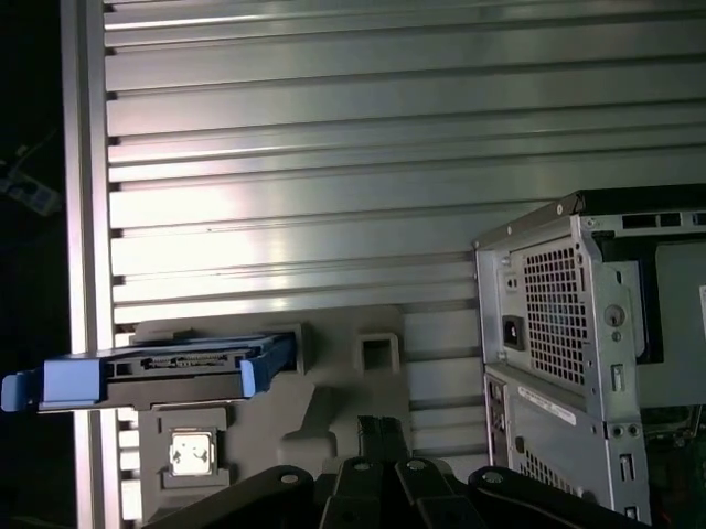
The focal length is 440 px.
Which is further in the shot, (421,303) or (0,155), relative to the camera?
(0,155)

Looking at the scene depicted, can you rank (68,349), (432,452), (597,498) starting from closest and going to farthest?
(597,498)
(432,452)
(68,349)

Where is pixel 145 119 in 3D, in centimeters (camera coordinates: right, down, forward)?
(-17.8, -12.9, 36.9)

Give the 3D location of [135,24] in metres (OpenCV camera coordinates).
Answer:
(-0.189, -0.213, 0.374)

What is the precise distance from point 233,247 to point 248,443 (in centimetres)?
15.8

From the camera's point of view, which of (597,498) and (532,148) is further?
(532,148)

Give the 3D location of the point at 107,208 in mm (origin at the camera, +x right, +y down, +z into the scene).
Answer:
(-207, -52, 364)

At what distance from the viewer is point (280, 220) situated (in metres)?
0.365

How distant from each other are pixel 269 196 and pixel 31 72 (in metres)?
1.282

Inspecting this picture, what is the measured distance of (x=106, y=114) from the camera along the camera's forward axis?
37.0 cm

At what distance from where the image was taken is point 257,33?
1.231 feet

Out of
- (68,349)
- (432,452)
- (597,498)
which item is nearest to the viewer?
(597,498)

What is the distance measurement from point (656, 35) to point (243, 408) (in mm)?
473

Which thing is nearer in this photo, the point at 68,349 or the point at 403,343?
the point at 403,343

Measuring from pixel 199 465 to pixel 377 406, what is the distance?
14.5cm

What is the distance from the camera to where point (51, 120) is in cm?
119.7

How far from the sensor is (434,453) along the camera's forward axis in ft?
1.158

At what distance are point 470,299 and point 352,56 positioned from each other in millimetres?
230

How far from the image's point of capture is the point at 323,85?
372 mm

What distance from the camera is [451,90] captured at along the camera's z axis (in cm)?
37.2

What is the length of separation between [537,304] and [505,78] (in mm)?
210

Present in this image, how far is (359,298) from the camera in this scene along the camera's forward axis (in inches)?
14.22

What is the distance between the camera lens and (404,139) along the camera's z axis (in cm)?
37.0
